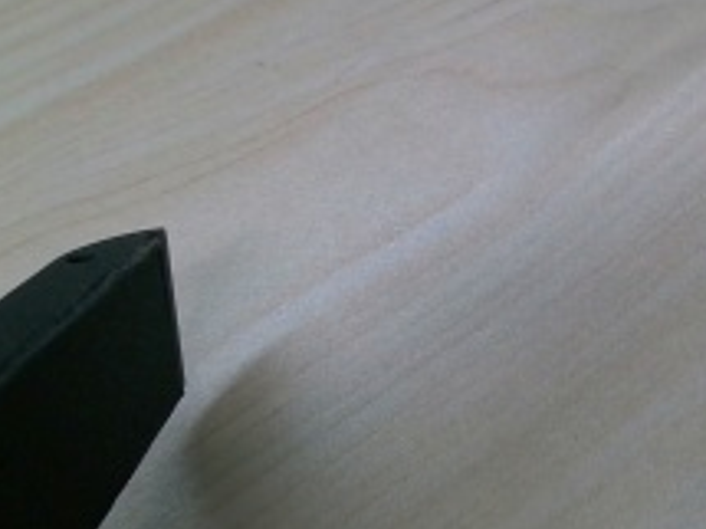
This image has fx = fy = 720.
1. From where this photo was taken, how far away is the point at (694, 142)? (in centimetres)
10.9 centimetres
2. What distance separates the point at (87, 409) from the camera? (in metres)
0.076 metres
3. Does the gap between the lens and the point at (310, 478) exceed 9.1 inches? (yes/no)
no
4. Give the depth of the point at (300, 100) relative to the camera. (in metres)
0.129 metres
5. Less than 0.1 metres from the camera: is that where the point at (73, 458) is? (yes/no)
yes
